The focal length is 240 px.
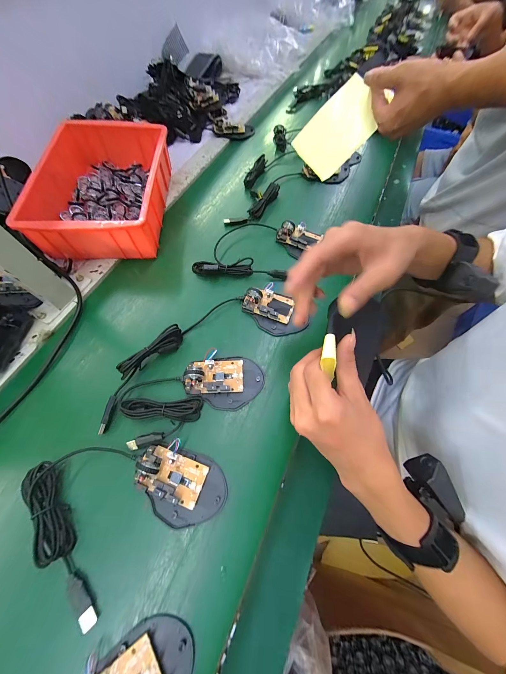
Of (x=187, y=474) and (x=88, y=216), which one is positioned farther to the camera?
(x=88, y=216)

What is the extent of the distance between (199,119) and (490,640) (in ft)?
3.279

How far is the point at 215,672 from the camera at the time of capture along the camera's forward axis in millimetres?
220

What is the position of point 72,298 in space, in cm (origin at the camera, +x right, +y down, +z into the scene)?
(-29.9, -6.3, 38.9)

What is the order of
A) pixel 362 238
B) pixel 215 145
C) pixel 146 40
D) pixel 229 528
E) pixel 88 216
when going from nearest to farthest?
pixel 362 238 → pixel 229 528 → pixel 88 216 → pixel 215 145 → pixel 146 40

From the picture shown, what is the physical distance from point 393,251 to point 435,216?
13.34 inches

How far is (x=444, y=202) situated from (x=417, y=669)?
1192mm

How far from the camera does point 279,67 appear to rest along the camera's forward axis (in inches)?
30.02

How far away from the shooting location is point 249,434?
0.991 feet

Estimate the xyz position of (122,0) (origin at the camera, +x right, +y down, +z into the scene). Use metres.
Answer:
(-0.481, -1.243, 0.869)

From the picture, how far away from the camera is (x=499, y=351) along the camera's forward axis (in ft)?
0.794

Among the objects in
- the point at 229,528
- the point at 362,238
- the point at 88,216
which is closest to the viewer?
the point at 362,238

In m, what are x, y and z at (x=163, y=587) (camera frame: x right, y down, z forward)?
(-0.090, 0.253, 0.237)

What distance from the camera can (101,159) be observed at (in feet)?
1.686

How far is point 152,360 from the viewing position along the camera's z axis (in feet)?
1.135

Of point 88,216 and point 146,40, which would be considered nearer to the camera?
point 88,216

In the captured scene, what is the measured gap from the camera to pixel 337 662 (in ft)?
2.177

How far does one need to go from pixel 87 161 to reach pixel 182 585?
0.743m

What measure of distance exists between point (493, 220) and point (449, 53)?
623 mm

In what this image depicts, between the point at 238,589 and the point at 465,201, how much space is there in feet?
2.001

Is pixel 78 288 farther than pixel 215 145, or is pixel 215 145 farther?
pixel 215 145

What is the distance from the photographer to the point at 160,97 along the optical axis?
1.854ft

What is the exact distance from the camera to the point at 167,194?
516mm
